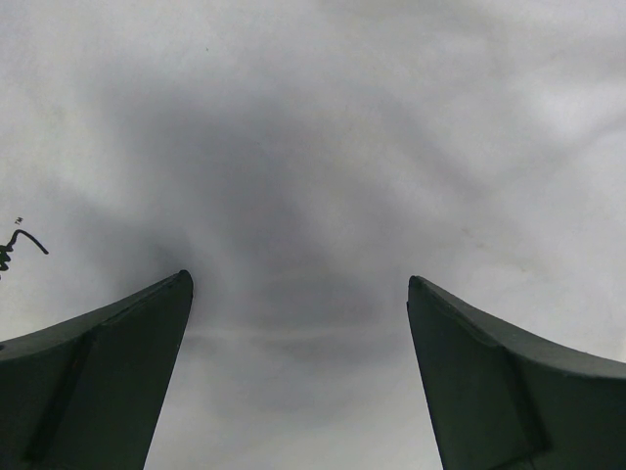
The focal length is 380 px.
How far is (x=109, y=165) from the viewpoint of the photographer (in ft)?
0.431

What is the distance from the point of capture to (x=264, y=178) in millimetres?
146

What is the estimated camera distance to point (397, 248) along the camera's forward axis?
0.566 feet

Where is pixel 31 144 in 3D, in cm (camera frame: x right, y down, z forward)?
(-9.1, -3.0, 12.3)

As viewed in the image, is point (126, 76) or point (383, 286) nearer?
point (126, 76)

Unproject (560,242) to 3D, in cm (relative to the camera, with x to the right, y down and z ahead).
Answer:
(12.9, 0.3, 19.6)

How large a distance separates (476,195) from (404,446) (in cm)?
15.1

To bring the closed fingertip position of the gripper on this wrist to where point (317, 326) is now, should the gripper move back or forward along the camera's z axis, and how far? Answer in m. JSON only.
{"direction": "forward", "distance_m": 0.027}

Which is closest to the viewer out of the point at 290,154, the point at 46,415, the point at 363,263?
the point at 46,415

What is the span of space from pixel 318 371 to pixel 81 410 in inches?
4.72

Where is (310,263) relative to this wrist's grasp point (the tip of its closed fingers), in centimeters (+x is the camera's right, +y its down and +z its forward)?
(0.5, -0.6, 1.5)

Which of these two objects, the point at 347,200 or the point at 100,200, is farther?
the point at 347,200

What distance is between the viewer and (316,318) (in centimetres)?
17.5

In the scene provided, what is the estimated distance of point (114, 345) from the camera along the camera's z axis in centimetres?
9.5

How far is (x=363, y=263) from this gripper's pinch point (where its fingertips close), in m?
0.037

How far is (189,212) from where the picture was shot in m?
0.144

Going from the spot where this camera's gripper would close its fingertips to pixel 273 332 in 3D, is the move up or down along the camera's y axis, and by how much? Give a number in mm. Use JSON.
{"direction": "down", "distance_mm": 25}

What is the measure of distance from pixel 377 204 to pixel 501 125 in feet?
0.210

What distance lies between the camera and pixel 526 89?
0.161 meters

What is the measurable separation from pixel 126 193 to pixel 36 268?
43 millimetres

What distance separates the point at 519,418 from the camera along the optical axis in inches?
2.67

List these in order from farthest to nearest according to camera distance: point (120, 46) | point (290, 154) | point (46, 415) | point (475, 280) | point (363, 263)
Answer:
point (475, 280) → point (363, 263) → point (290, 154) → point (120, 46) → point (46, 415)

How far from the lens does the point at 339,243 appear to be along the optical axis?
0.164 m

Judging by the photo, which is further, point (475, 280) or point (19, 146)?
point (475, 280)

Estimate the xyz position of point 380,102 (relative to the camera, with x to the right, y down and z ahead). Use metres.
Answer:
(0.027, -0.052, 0.147)

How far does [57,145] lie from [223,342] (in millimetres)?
98

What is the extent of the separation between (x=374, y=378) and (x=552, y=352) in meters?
0.130
